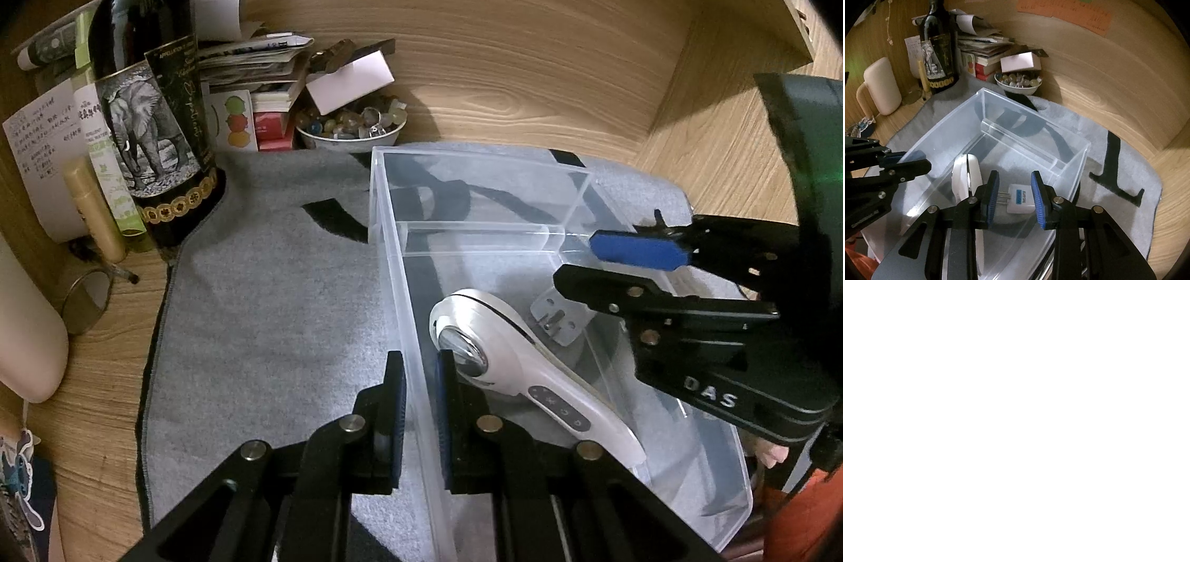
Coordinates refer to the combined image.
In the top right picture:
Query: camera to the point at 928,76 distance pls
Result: 20.8cm
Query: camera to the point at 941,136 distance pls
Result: 14.3cm
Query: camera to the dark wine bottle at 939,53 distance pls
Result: 17.5cm
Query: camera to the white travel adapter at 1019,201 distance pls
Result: 12.9cm
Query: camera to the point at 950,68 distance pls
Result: 21.5cm
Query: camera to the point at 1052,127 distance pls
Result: 15.3cm
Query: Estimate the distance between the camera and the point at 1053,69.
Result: 27.6cm
